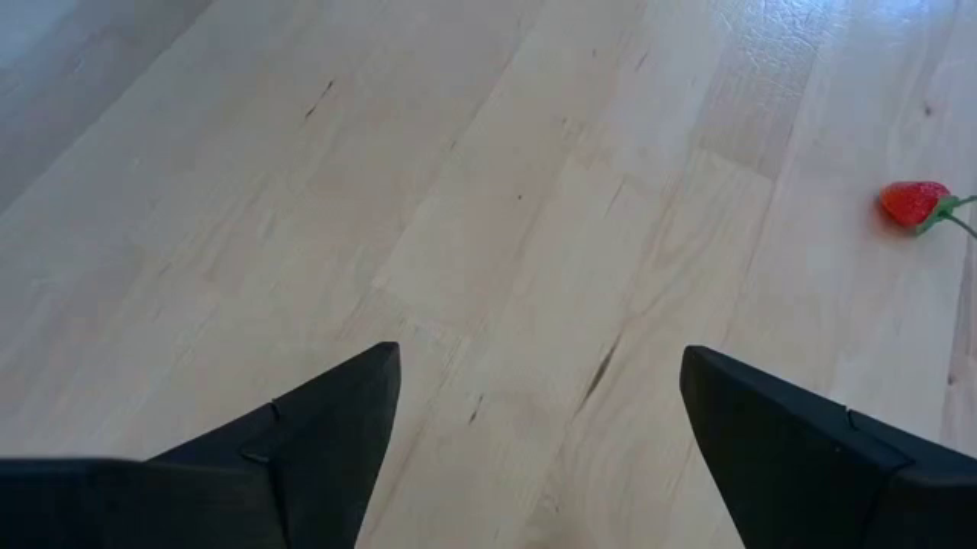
Prompt: How far off is the small red strawberry at (921, 203) from the hand's fingertips? Roughly is fine.
Response: Estimated at 22cm.

